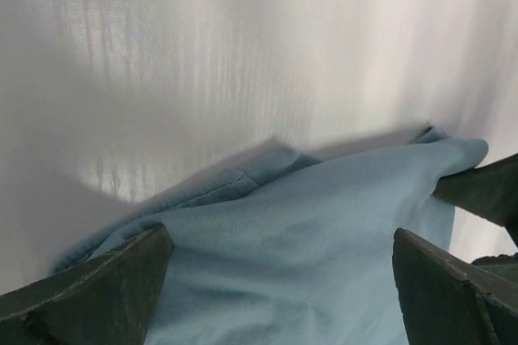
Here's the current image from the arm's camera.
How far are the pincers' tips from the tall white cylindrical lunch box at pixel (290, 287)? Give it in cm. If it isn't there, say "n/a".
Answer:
n/a
Can you see the cloth?
Answer:
yes
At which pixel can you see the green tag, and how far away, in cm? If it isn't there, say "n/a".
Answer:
n/a
